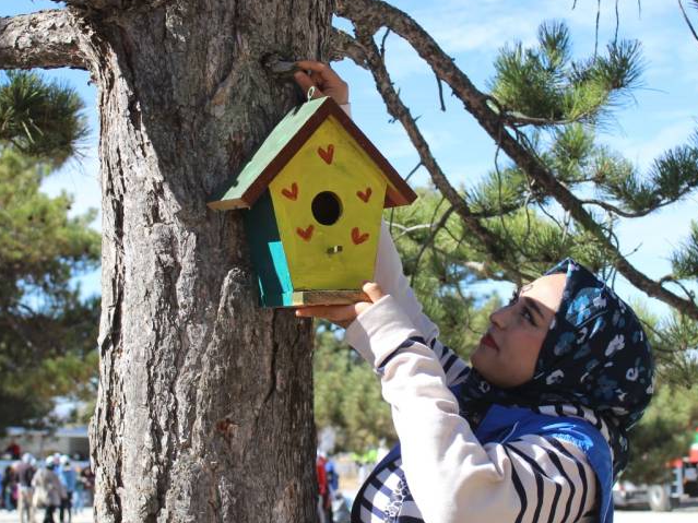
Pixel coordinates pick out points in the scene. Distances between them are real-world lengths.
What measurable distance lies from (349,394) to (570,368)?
75.4 ft

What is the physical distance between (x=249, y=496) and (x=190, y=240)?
1.73 ft

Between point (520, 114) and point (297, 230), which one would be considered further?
point (520, 114)

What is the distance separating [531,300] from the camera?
2100mm

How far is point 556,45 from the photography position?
13.5 feet

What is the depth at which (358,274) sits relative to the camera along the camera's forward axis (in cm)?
209

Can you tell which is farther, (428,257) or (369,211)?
(428,257)

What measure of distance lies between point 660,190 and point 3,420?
23188 mm

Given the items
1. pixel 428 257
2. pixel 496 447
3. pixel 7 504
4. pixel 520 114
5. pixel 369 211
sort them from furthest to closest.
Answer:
pixel 7 504, pixel 428 257, pixel 520 114, pixel 369 211, pixel 496 447

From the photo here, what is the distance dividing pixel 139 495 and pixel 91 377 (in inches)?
486

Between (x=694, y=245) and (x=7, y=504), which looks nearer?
(x=694, y=245)

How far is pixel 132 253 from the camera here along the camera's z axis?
2058mm

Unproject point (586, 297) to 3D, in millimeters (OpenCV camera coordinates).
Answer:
(483, 73, 2045)

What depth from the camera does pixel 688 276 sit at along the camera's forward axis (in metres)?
4.35

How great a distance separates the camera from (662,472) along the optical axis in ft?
70.4

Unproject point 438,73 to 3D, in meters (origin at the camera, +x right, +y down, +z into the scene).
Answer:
(0.32, -0.67, 3.56)

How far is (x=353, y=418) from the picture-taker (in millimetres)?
24888

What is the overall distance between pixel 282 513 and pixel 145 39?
3.35ft

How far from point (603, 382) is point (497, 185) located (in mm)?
2746

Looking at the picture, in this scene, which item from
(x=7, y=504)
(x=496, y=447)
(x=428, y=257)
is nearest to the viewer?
(x=496, y=447)

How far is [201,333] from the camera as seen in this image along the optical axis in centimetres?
199

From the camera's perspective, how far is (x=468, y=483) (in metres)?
1.70

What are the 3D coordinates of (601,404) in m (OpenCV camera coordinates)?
(0.51, 0.29, 2.01)
